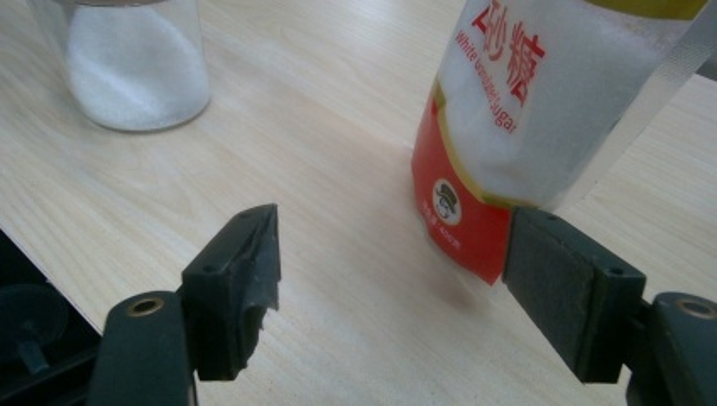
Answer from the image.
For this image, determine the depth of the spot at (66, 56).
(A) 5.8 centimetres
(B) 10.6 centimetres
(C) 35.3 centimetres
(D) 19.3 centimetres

D

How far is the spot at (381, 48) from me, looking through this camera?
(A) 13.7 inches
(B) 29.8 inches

A

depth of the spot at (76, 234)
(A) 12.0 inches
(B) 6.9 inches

B

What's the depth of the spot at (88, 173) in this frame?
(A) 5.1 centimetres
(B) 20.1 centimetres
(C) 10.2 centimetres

B

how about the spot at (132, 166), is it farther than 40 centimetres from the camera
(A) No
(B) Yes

A

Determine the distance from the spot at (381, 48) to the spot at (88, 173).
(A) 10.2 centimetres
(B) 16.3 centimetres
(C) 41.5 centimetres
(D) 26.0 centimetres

D

